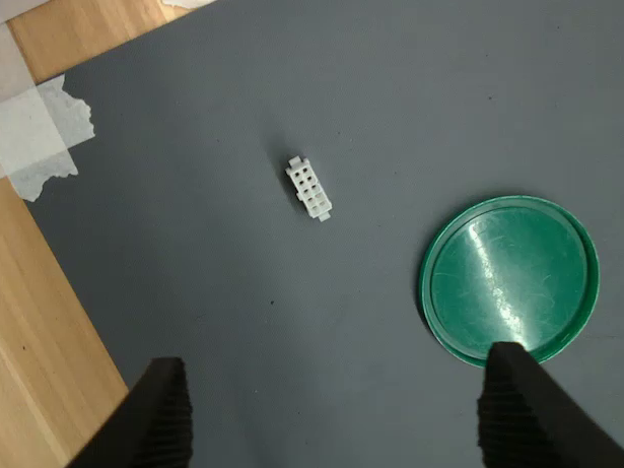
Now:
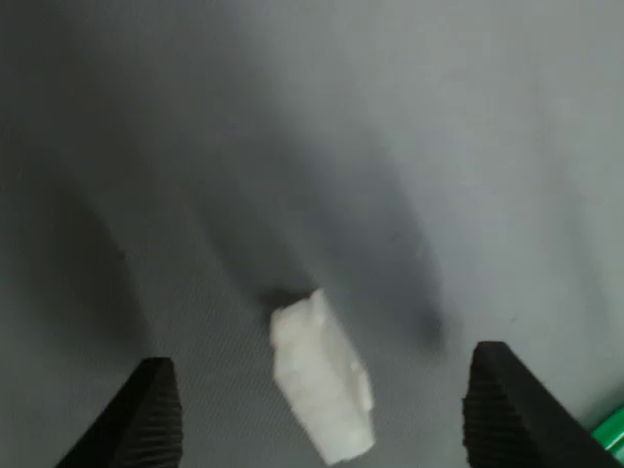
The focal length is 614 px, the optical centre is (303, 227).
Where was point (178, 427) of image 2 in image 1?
on the gripper
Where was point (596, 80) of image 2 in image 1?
[431, 84]
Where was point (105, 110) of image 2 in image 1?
[226, 89]
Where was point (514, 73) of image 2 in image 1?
[398, 80]
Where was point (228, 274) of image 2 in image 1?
[275, 166]
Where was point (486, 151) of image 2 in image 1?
[388, 112]
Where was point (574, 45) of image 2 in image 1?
[422, 69]
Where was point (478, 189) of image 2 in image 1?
[385, 129]
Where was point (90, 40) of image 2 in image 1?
[224, 60]
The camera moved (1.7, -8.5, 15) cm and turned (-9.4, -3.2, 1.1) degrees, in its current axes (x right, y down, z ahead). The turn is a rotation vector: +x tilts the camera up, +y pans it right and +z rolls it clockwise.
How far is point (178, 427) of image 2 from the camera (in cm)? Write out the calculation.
Same point in image 1: it moves with the camera, so can't triangulate
Estimated depth ≈ 12.3 cm
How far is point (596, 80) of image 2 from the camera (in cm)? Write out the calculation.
Same point in image 1: (431, 84)
Lens distortion: small
Corrected for the turn = (431, 84) rotated by (9.4, 3.2, -1.1) degrees = (471, -33)
Parallax in x = 471 − 596 = -125 px
Pixels from centre = 471 − 303 = 168 px
Depth = (focal length × move right − pixels from centre × move ahead) / parallax = (614 × 1.7 − 168 × 15) / (-125) = (1043.8 − 2520) / (-125) = -1476.2 / (-125) = 11.8 cm
